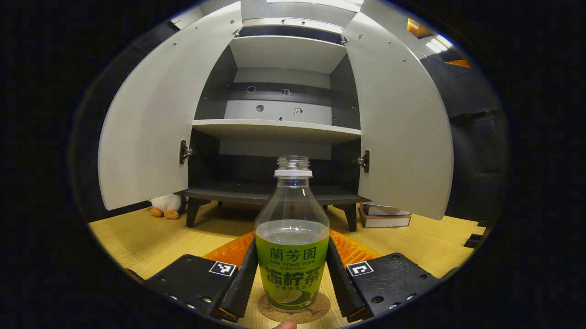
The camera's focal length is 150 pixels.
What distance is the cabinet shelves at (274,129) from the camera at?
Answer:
0.360m.
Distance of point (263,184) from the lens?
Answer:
0.517m.
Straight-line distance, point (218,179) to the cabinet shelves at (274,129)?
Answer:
0.333m.
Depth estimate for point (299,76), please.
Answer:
0.589m.
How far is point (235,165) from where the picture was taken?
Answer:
0.560m.
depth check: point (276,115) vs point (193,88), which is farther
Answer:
Point (276,115).
